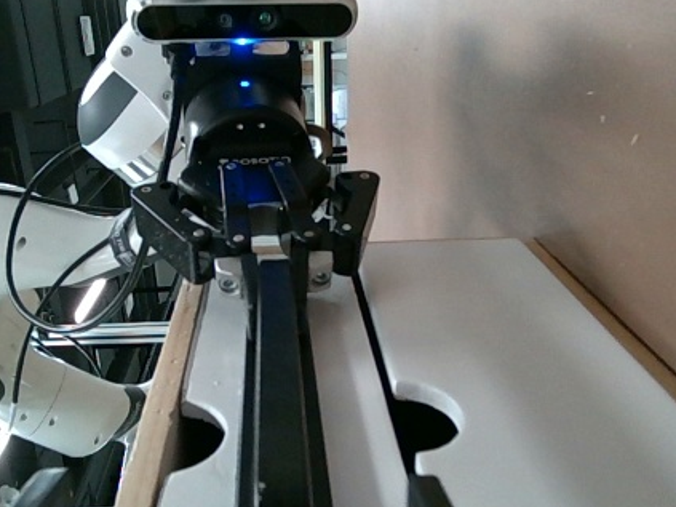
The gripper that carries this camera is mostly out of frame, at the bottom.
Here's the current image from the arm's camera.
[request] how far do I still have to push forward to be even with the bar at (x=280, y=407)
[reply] 1.1 cm
